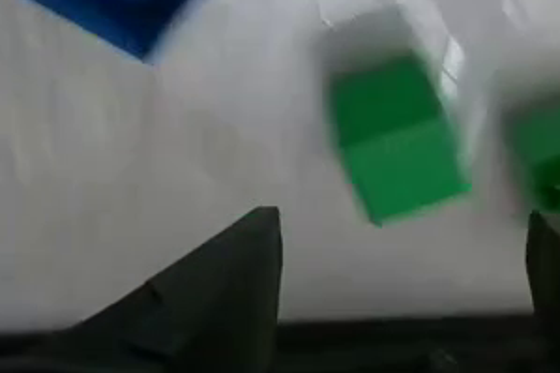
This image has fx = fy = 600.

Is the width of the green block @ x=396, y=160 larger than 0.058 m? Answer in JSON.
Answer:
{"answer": false}
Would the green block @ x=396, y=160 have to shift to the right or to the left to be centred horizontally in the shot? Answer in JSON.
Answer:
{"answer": "left"}
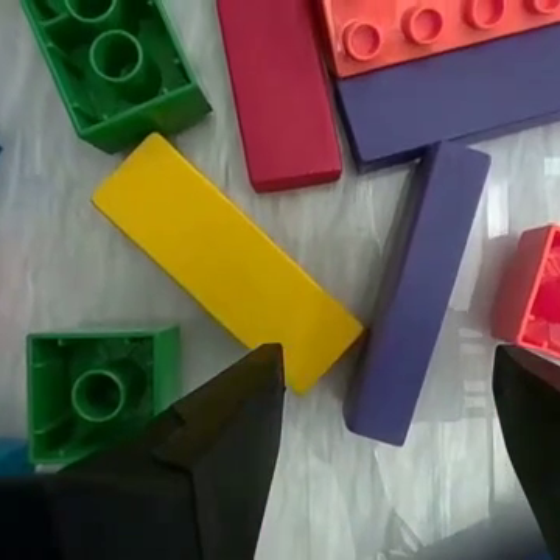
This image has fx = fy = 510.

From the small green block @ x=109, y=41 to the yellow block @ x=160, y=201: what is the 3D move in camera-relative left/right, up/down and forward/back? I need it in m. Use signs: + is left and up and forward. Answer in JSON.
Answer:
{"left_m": -0.010, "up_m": -0.039, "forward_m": 0.007}
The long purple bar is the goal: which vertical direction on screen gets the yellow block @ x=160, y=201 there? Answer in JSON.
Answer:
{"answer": "up"}
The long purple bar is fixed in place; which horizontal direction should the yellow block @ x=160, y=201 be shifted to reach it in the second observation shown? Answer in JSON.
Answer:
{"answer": "right"}
